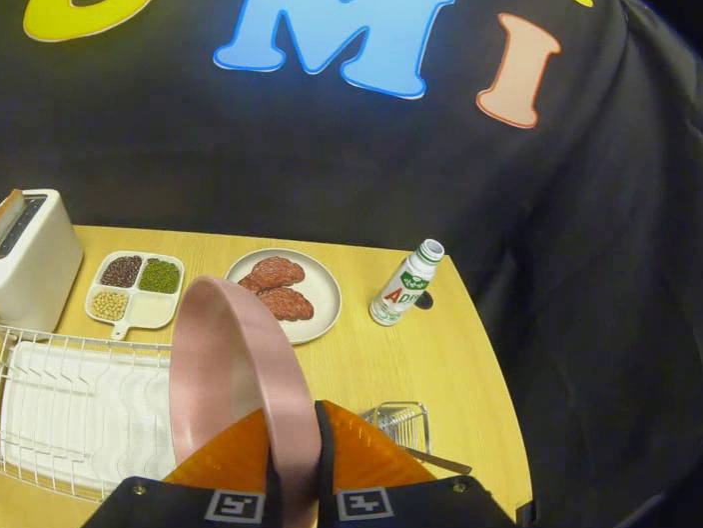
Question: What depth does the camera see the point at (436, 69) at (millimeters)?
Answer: Around 471 millimeters.

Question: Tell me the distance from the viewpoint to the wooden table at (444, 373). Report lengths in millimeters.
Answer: Estimated at 557 millimeters.

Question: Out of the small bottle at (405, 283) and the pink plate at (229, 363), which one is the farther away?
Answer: The small bottle is the more distant one.

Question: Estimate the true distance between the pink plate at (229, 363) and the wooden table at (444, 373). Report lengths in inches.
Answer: Looks like 17.9 inches.

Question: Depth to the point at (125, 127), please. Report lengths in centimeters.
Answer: Roughly 41.5 centimeters from the viewpoint.

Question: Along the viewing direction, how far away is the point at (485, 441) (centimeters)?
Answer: It's about 46.8 centimeters away.

